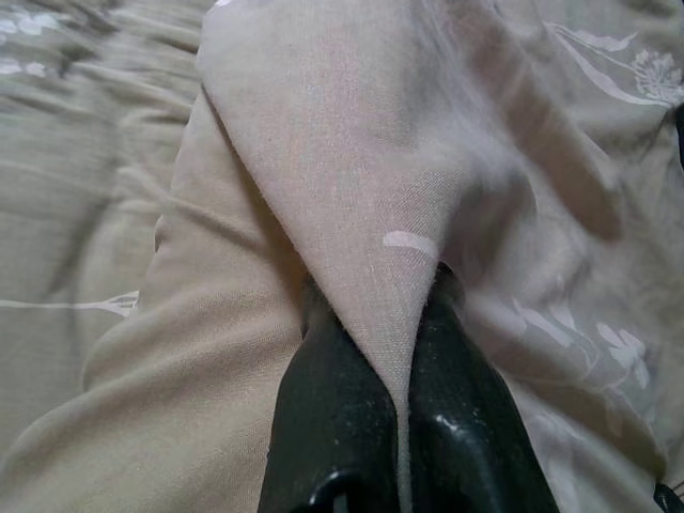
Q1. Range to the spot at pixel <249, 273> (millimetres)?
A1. 118

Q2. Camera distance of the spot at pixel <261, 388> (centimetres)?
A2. 10.5

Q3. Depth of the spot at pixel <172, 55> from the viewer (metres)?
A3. 0.300

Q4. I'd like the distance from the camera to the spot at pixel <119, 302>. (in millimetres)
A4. 244

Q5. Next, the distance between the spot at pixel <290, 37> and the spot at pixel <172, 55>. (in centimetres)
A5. 21.6

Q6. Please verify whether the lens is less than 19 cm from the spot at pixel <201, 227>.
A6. Yes.

